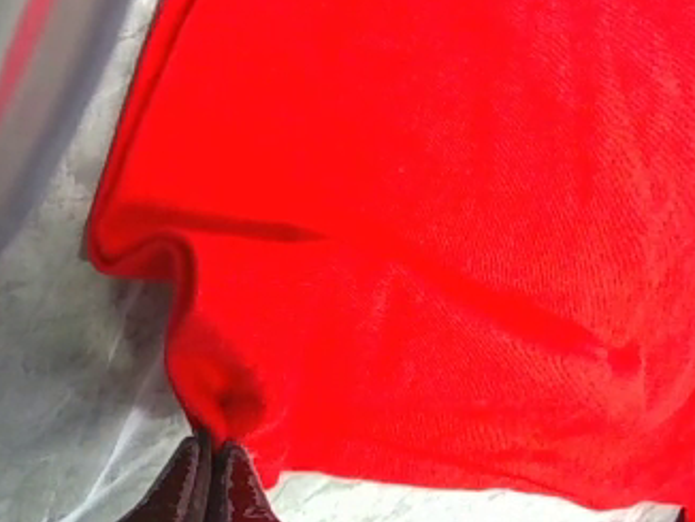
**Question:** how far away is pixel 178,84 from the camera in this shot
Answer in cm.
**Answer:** 14.5 cm

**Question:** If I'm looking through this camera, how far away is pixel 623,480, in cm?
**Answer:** 33.3 cm

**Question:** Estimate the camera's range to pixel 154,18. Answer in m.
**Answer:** 0.138 m

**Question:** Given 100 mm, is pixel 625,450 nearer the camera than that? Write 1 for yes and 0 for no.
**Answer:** 0

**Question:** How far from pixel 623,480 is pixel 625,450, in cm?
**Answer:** 1.9 cm

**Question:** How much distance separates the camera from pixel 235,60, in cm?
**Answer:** 15.2 cm

